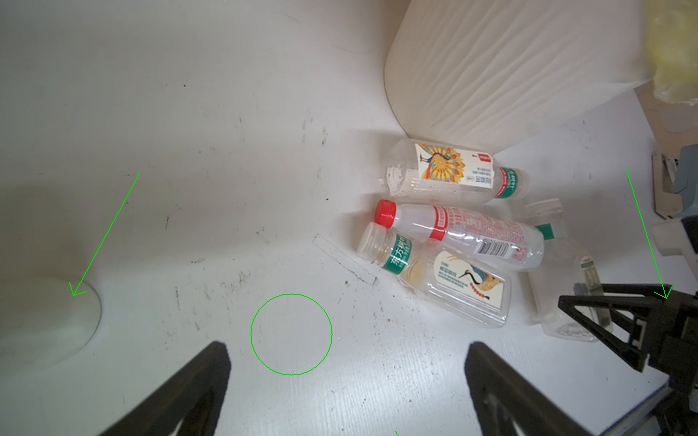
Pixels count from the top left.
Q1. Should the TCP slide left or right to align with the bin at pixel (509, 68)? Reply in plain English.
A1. It's right for the bin at pixel (509, 68).

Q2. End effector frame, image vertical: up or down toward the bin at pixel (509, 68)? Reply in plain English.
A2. The answer is up.

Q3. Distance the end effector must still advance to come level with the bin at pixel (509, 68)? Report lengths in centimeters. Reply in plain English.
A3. 17.8 cm ahead.

